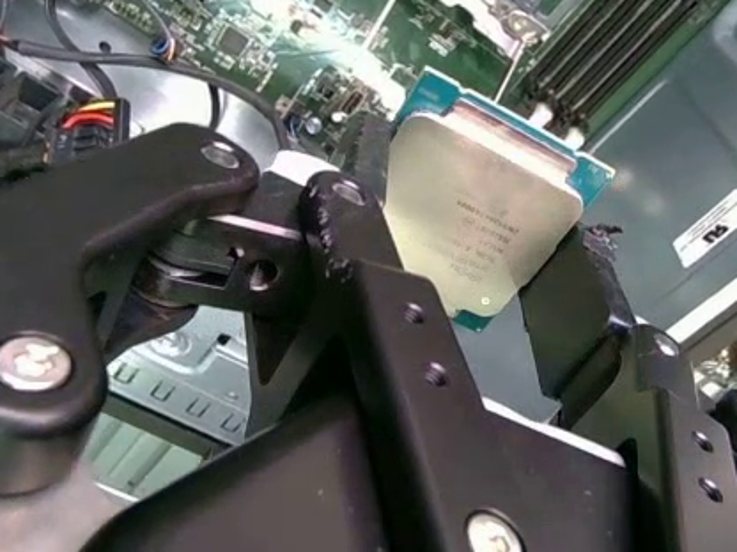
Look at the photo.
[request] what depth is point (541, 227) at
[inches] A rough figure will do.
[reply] 6 inches
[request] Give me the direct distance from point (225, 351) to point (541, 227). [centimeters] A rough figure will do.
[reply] 22 centimeters
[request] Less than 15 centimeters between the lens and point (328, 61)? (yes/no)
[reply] no
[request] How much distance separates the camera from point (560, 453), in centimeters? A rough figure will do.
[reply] 9 centimeters
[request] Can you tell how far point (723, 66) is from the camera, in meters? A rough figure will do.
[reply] 0.27 meters
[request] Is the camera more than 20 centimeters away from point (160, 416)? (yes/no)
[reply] yes
